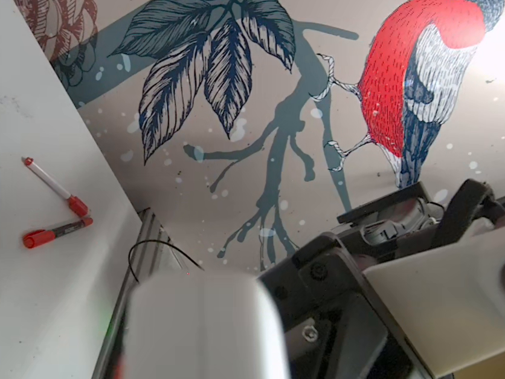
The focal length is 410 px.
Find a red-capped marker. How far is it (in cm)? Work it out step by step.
Pixel: (75, 202)
Edge pixels: (27, 157), (87, 215)
Size in pixels = √((87 - 27)² + (215 - 157)²) = 83 px
Real size ≈ 10.4 cm
Depth = focal length · real size / size in pixels = 410 · 10.4 / 83 = 51.4 cm
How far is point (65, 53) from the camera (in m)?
0.698
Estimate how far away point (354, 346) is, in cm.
15.0
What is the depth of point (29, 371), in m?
0.356
